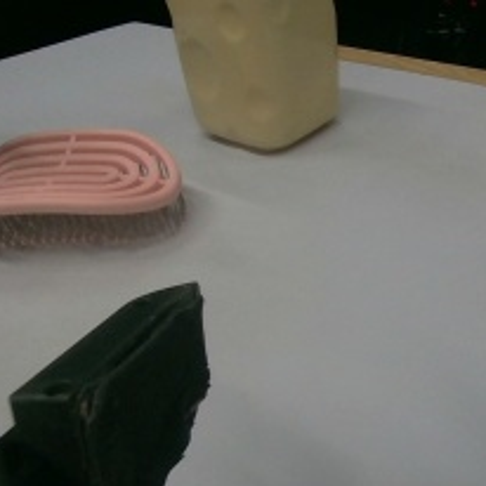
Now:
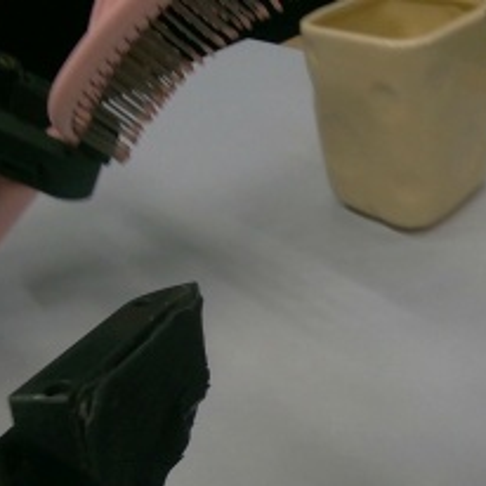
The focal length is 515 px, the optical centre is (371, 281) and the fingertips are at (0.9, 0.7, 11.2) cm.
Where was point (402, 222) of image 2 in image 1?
[260, 144]
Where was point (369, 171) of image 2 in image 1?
[226, 93]
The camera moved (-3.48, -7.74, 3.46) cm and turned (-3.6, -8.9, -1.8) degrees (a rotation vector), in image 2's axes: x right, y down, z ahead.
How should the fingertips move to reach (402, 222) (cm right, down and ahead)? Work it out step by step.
Match in image 1: (260, 144)
Lens distortion: small
Without the rotation = (260, 144) rotated by (3.6, 8.9, 1.8) degrees = (345, 110)
Parallax in y = 110 - 222 = -112 px
Pixels from centre = 110 - 281 = -171 px
Depth = (focal length * move down - pixels from centre * move ahead) / parallax = (515 * (-7.74) - (-171) * 3.46) / (-112) = (-3986.1 - (-591.66)) / (-112) = -3394.44 / (-112) = 30.3 cm
Right of the camera = (x - centre x) * depth / focal length = (402 - 371) * 30.3 / 515 = 1.8 cm
Down from the camera = (y - centre y) * depth / focal length = (222 - 281) * 30.3 / 515 = -3.5 cm
Offset = (right, down, depth) - fingertips = (1.8, -3.5, 30.3) - (0.9, 0.7, 11.2) = (0.9, -4.2, 19.1) cm
Between the fingers? no
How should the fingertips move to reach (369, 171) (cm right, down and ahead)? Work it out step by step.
Match in image 1: (226, 93)
Lens distortion: small
Without the rotation = (226, 93) rotated by (3.6, 8.9, 1.8) degrees = (313, 59)
Parallax in y = 59 - 171 = -112 px
Pixels from centre = 59 - 281 = -222 px
Depth = (focal length * move down - pixels from centre * move ahead) / parallax = (515 * (-7.74) - (-222) * 3.46) / (-112) = (-3986.1 - (-768.12)) / (-112) = -3217.98 / (-112) = 28.7 cm
Right of the camera = (x - centre x) * depth / focal length = (369 - 371) * 28.7 / 515 = -0.1 cm
Down from the camera = (y - centre y) * depth / focal length = (171 - 281) * 28.7 / 515 = -6.1 cm
Offset = (right, down, depth) - fingertips = (-0.1, -6.1, 28.7) - (0.9, 0.7, 11.2) = (-1.0, -6.8, 17.5) cm
Between the fingers? no
